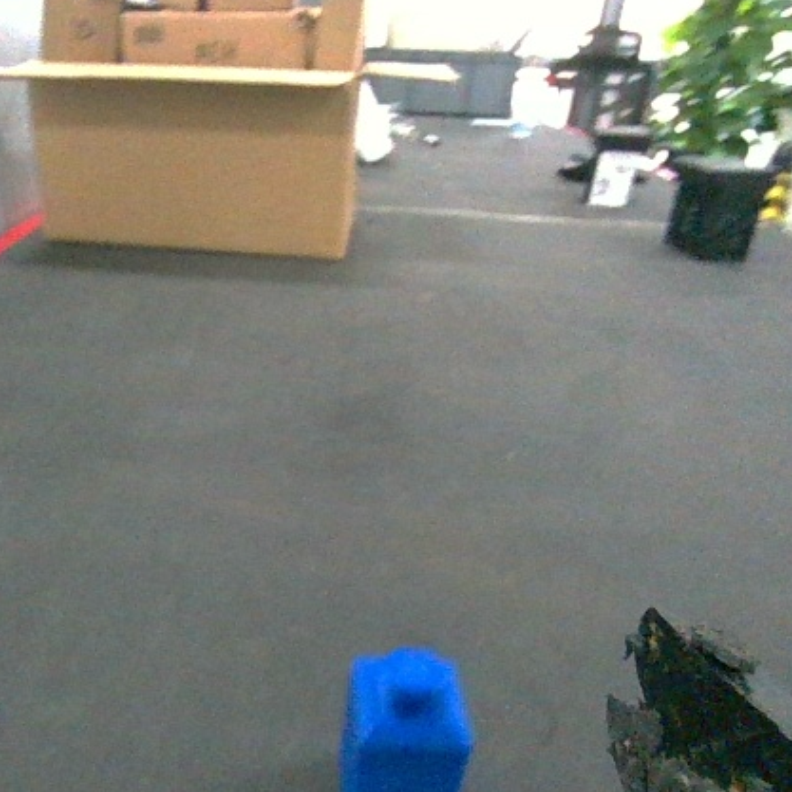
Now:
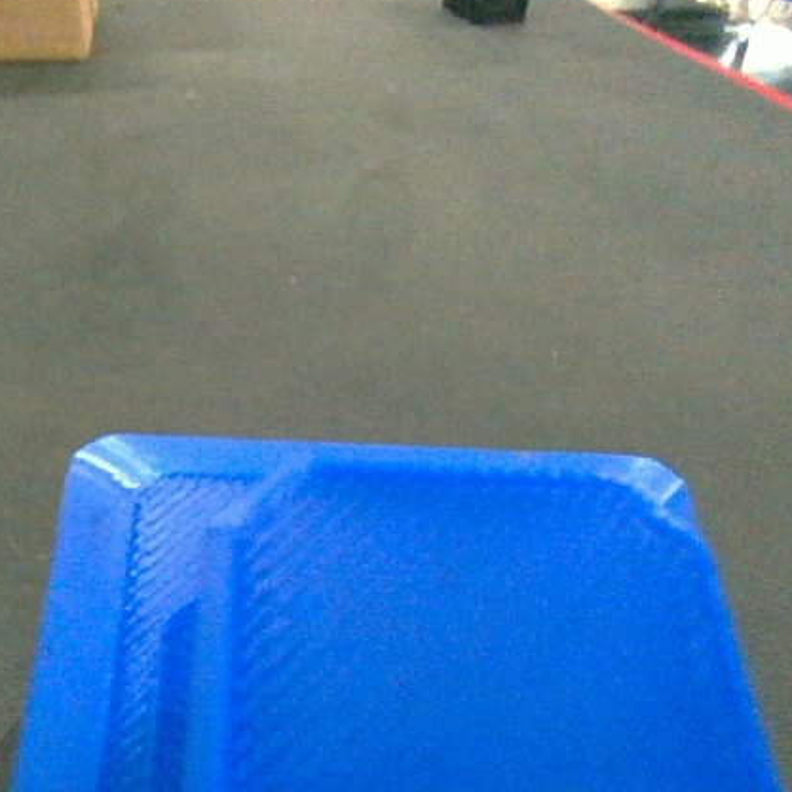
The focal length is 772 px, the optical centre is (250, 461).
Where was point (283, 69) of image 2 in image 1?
[512, 283]
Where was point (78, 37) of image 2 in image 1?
[337, 241]
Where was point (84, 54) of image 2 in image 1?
[340, 255]
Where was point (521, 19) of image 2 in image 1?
[741, 259]
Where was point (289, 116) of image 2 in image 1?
[515, 322]
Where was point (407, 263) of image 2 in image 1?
[617, 454]
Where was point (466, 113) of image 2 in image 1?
[682, 335]
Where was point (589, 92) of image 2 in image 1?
out of view
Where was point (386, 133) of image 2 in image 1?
[604, 345]
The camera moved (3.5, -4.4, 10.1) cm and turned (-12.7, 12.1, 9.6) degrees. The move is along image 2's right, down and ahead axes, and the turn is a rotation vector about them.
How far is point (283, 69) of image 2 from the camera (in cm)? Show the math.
Match in image 1: (512, 283)
Lens distortion: small
Without the rotation = (512, 283) rotated by (12.7, -12.1, -9.6) degrees = (306, 72)
Disparity in x = 306 - 283 = 23 px
Pixels from centre = 306 - 250 = 56 px
Depth = (focal length * move right - pixels from centre * move ahead) / disparity = (772 * 3.5 - 56 * 10.1) / 23 = (2702 - 565.6) / 23 = 2136.4 / 23 = 92.9 cm
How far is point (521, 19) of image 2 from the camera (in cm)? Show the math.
Match in image 1: (741, 259)
Lens distortion: small
Without the rotation = (741, 259) rotated by (12.7, -12.1, -9.6) degrees = (518, 26)
Disparity in y = 26 - 19 = 7 px, too small to triangulate
Depth by eye ~ 109.1 cm
